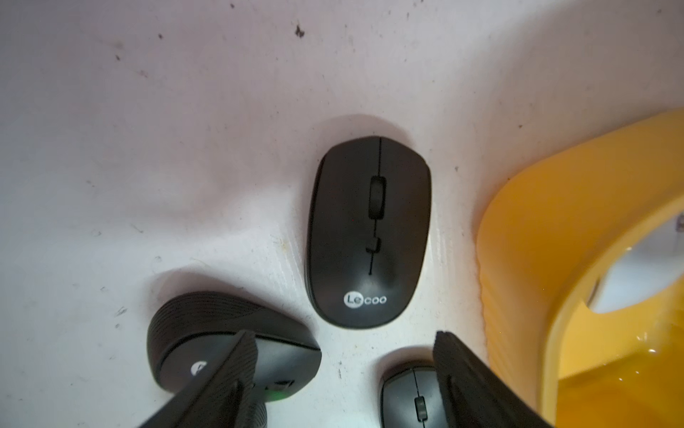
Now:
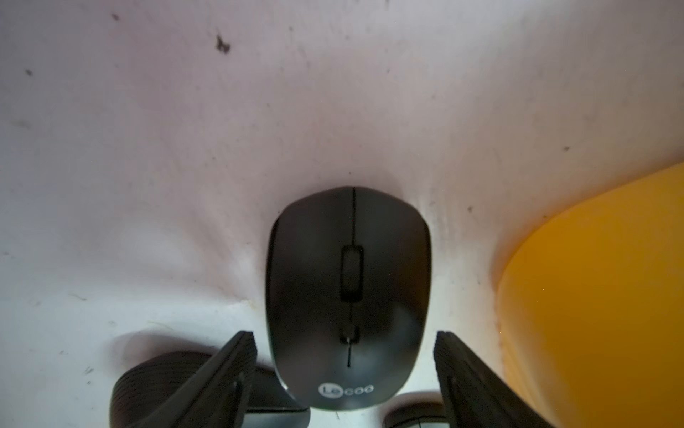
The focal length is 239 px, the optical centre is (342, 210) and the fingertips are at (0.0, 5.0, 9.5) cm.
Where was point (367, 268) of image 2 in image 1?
[388, 195]
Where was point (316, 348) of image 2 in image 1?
[345, 260]
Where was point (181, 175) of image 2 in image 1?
[250, 124]
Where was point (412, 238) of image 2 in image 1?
[420, 177]
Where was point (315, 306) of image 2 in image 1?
[348, 223]
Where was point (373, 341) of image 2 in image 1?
[389, 255]
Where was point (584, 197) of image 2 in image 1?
[533, 164]
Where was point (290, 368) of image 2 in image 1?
[323, 281]
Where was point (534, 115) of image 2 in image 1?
[498, 100]
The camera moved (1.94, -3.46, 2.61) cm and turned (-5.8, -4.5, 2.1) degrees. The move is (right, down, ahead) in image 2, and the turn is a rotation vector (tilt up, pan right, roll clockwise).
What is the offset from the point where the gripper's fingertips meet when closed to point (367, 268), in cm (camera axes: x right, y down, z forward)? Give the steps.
Match in image 1: (388, 195)
Lens distortion: small
Without the rotation = (388, 195) rotated by (5.8, 4.5, -2.1) degrees = (407, 168)
Shift in y = 168 - 268 = -100 px
Pixels from centre = 168 - 210 = -42 px
Depth = (focal length × move down - pixels from centre × move ahead) / shift = (239 × (-3.46) - (-42) × 2.61) / (-100) = (-826.94 - (-109.62)) / (-100) = -717.32 / (-100) = 7.2 cm
Right of the camera = (x - centre x) × depth / focal length = (367 - 342) × 7.2 / 239 = 0.8 cm
Down from the camera = (y - centre y) × depth / focal length = (268 - 210) × 7.2 / 239 = 1.7 cm
Offset = (right, down, depth) - fingertips = (0.8, 1.7, 7.2) - (0.0, 5.0, 9.5) = (0.8, -3.3, -2.3) cm
Between the fingers? no
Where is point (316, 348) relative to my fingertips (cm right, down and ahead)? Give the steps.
Match in image 1: (345, 260)
Lens distortion: small
Without the rotation = (345, 260) rotated by (5.8, 4.5, -2.1) degrees = (365, 235)
Shift in y = 235 - 348 = -113 px
Pixels from centre = 235 - 210 = 25 px
Depth = (focal length × move down - pixels from centre × move ahead) / shift = (239 × (-3.46) - 25 × 2.61) / (-113) = (-826.94 - 65.25) / (-113) = -892.19 / (-113) = 7.9 cm
Right of the camera ≈ -0.9 cm
Down from the camera ≈ 4.3 cm
Offset = (right, down, depth) - fingertips = (-0.9, 4.3, 7.9) - (0.0, 5.0, 9.5) = (-0.9, -0.7, -1.6) cm
Between the fingers? maybe
